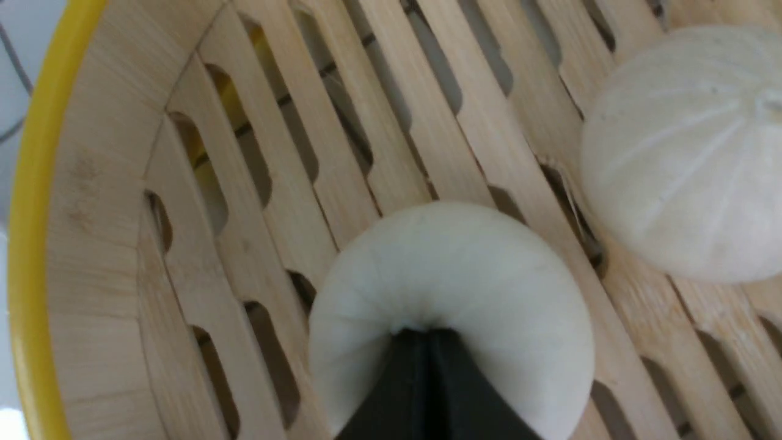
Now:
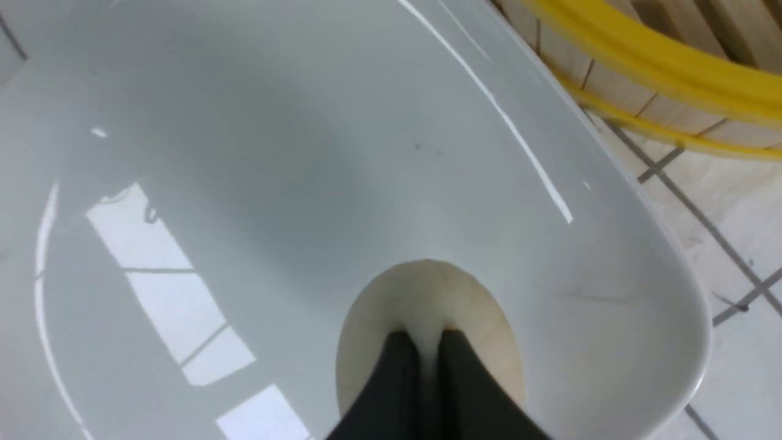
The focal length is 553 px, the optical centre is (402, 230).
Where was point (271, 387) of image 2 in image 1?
out of view
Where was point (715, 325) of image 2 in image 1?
out of view
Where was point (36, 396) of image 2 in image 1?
out of view
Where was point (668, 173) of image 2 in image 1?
out of view
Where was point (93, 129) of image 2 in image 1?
out of view
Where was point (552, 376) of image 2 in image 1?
out of view
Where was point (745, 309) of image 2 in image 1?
out of view
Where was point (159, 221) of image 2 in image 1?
out of view
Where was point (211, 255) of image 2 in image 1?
out of view
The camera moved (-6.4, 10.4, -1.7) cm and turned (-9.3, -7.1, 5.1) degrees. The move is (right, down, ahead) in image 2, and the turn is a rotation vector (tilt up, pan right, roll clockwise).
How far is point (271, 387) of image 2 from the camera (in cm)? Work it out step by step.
Same point in image 1: out of view, so can't triangulate
Estimated depth ~ 21.5 cm
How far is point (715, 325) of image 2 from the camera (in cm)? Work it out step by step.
Same point in image 1: out of view, so can't triangulate
Estimated depth ~ 18.3 cm
